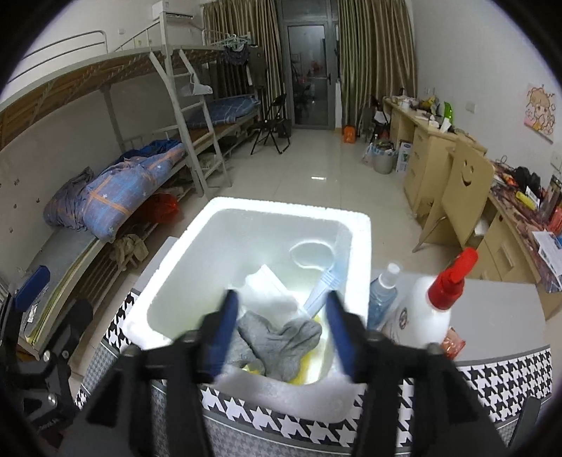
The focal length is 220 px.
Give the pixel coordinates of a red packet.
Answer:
(453,343)

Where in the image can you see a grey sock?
(281,341)

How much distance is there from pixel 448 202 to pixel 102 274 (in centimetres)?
232.1

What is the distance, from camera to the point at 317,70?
2632 millimetres

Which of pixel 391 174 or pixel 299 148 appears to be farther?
pixel 299 148

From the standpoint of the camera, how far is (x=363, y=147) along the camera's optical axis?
2.668 m

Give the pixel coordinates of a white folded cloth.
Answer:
(270, 292)

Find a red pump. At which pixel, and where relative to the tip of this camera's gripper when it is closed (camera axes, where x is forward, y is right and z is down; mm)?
(438, 303), offset (2, 124, 15)

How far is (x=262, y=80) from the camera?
2621 mm

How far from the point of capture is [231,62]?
6.157 ft

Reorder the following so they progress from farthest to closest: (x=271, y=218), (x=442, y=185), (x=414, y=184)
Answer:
1. (x=414, y=184)
2. (x=442, y=185)
3. (x=271, y=218)

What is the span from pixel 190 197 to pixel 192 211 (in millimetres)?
272

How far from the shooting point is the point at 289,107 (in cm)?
317.9

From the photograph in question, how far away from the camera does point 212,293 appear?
227 mm

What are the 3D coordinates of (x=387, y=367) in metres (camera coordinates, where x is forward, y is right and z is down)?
(0.056, 0.035, 0.042)

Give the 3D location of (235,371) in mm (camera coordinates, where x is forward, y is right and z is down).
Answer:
(107, -27, 77)

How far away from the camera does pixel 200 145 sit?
1.710 m

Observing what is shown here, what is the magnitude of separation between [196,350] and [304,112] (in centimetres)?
387.6

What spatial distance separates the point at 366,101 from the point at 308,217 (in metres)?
3.407

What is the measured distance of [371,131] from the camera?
2.568 m

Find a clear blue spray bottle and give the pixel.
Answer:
[381,299]

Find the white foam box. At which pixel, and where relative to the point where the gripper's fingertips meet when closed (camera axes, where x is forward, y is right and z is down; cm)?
[197,236], offset (6.7, -8.2, -4.0)

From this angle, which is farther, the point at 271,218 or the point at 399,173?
the point at 399,173
